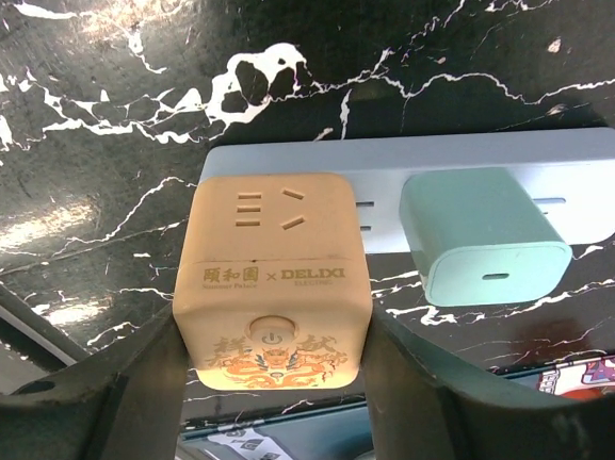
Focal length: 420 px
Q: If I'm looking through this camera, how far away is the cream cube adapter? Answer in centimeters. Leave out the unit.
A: 11
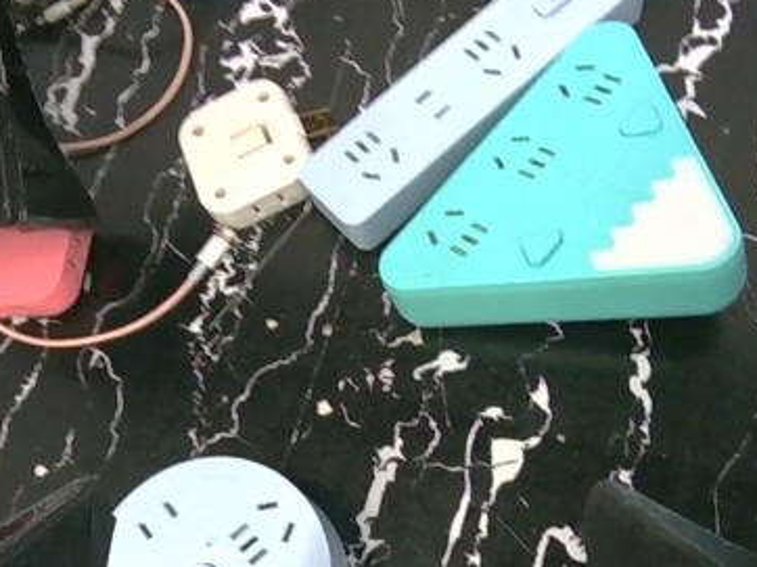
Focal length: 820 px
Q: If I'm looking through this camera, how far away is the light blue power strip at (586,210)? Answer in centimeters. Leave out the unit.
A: 31
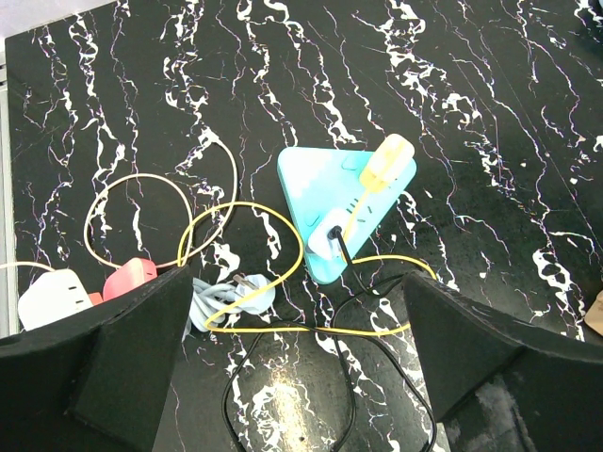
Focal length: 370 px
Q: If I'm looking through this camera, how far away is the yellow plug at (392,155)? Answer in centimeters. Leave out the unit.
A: 31
